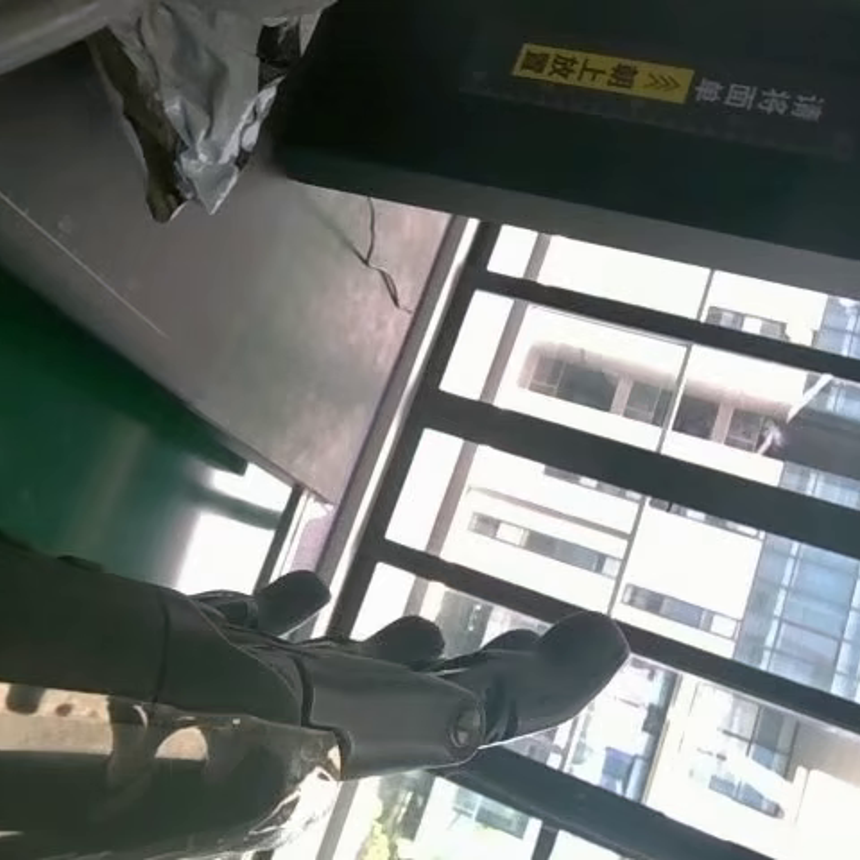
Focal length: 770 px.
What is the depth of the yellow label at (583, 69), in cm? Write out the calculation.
Actual size ~ 7.7 cm
Opposite edges: (518, 59), (691, 87)
Size in the image = sqrt((691 - 518)**2 + (87 - 59)**2) = 175 px
Depth = focal length * actual size / size in the image = 770 * 7.7 / 175 = 33.9 cm
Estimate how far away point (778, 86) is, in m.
0.322
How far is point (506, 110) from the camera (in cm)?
34.8
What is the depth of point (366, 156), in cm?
36.1
